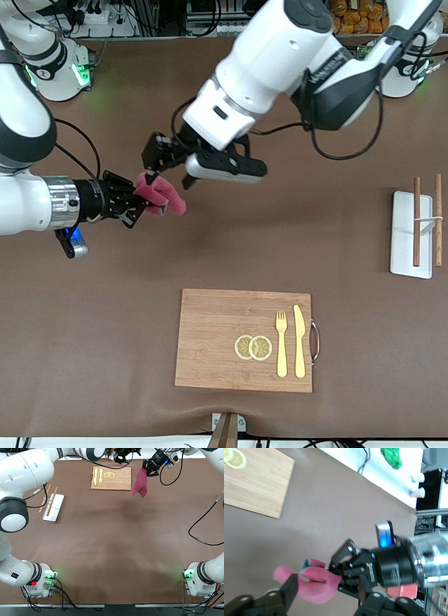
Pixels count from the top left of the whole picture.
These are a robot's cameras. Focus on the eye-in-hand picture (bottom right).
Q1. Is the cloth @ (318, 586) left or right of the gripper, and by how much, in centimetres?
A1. Left by 1.7 cm

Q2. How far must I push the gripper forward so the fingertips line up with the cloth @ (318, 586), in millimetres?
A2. 36 mm

